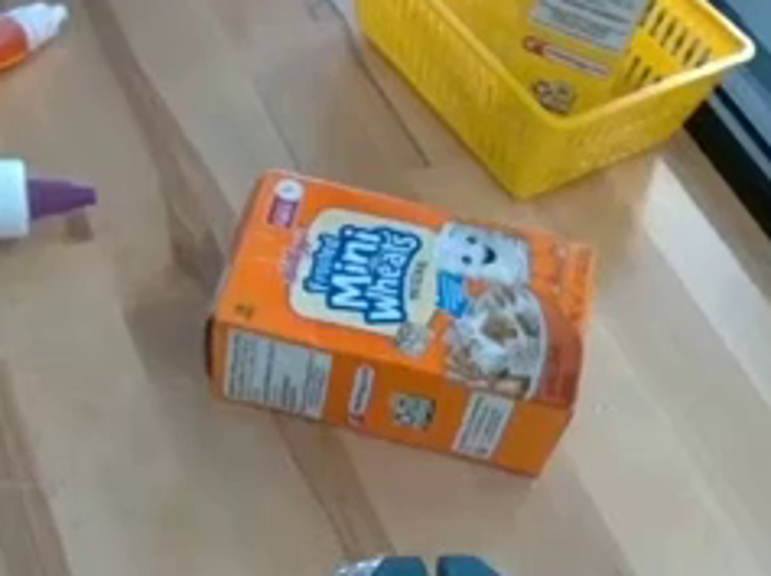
Planning a pinch grasp on the orange box: how wide is it?
Answer: ~8.3 cm
I'm curious how long the orange box is.
Answer: ~12.0 cm
How far does the small orange dropper bottle lie from the point of view of this shot?
Answer: ~43.2 cm
Tell me the distance from the viewpoint to the orange box.
Answer: ~34.5 cm
Straight-line distance, the small orange dropper bottle seen at 8,37 to the orange box seen at 398,327?
Answer: ~21.9 cm
